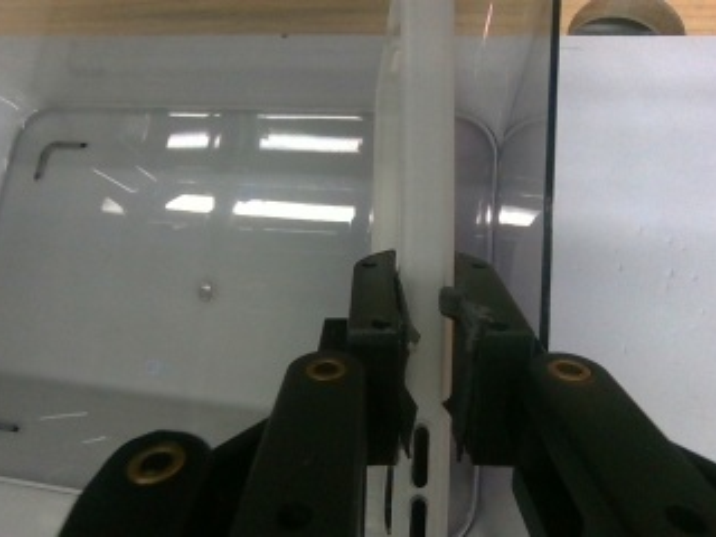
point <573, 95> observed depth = 7.6 inches
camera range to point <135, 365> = 7.9 inches
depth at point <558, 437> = 2.4 inches
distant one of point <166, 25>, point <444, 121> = point <166, 25>
